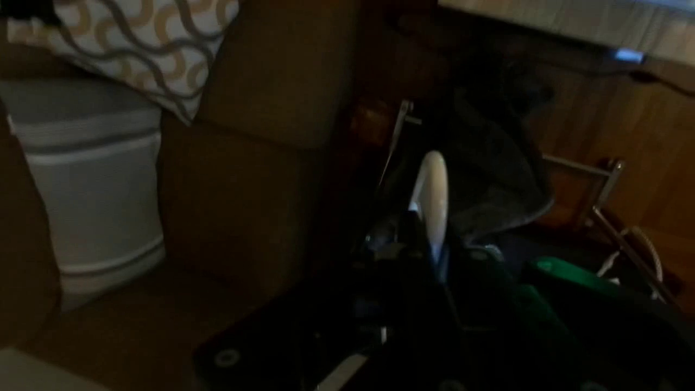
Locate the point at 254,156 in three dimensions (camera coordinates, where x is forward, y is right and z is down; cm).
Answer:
(107.0, -25.6, -11.1)

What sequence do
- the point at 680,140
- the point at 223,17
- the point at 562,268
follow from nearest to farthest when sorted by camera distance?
the point at 562,268
the point at 223,17
the point at 680,140

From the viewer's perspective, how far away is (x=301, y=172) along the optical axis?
1082mm

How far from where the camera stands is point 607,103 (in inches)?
52.45

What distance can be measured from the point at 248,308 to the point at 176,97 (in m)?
0.657

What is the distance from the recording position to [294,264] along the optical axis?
1.241 meters

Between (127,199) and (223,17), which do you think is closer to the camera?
(223,17)

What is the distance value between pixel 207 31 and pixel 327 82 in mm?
292

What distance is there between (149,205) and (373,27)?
0.938 meters

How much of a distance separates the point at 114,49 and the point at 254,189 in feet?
1.492

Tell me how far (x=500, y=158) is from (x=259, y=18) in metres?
0.641

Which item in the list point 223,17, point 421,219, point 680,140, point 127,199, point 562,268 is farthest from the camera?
point 680,140

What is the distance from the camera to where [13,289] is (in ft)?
3.280

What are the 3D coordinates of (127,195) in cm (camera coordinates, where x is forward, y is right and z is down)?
(107.5, -59.8, -0.4)

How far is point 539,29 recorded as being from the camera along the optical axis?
0.619m

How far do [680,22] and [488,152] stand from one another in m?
0.371

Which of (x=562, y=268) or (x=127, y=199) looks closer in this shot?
(x=562, y=268)

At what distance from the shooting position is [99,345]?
1077 mm

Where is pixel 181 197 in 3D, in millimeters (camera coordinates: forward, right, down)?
(1165, -492, 0)

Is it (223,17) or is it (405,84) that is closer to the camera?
(223,17)

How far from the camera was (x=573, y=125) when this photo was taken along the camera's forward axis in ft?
4.514

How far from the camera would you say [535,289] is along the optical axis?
4.04 inches

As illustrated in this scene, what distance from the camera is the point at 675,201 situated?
4.566 feet
